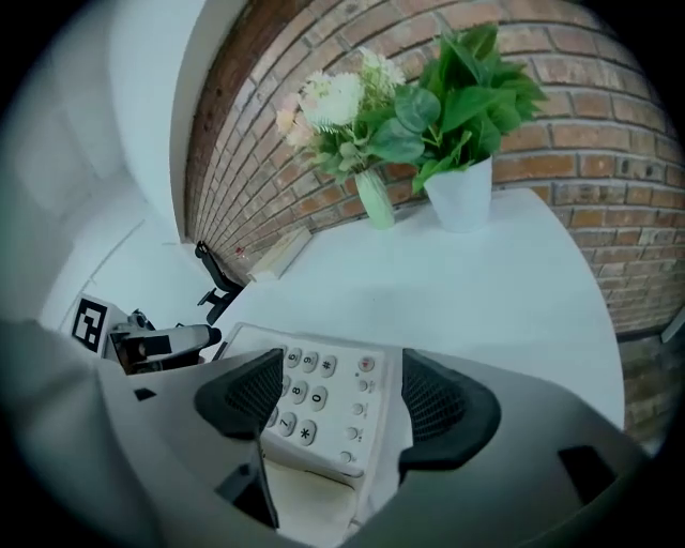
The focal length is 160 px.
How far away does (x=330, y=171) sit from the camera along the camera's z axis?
26.7cm

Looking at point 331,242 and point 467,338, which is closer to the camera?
point 467,338

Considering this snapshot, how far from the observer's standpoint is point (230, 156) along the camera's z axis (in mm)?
480

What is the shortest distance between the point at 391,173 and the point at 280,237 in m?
0.556

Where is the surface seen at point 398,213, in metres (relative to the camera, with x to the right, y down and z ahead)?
(0.137, -0.137, 0.355)

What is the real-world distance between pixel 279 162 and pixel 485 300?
22.68 inches

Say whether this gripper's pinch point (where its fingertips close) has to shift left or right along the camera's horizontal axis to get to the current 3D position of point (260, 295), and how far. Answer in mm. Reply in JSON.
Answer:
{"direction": "left", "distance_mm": 215}

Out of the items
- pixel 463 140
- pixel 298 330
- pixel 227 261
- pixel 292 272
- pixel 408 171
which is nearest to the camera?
pixel 463 140

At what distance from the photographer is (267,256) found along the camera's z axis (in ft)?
1.700

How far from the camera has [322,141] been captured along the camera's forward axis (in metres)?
0.225

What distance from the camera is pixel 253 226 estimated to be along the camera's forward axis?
76.6 cm

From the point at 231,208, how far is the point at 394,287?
918 mm

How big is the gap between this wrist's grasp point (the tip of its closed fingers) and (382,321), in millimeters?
93

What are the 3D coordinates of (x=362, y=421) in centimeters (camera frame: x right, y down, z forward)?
(1.7, 11.7, 9.9)

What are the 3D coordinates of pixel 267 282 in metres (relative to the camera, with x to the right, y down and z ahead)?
(-0.226, 0.032, 0.471)

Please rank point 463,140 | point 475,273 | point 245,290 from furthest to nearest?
point 245,290, point 475,273, point 463,140

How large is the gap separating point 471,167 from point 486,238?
0.096 m

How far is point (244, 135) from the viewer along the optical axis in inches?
15.36

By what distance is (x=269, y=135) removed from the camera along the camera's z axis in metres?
0.367

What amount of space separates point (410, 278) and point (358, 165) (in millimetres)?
217

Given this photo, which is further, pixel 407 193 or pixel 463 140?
pixel 407 193

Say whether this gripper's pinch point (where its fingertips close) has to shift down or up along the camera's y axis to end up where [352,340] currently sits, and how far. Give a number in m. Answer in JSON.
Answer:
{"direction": "down", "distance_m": 0.029}

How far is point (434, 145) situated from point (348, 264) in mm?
233

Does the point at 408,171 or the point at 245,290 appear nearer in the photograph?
the point at 408,171

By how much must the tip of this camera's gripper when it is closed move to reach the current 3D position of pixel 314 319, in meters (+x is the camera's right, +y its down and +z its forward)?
(-0.034, 0.022, 0.138)

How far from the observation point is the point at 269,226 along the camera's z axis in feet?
2.286

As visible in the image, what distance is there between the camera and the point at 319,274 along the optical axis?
33.7 centimetres
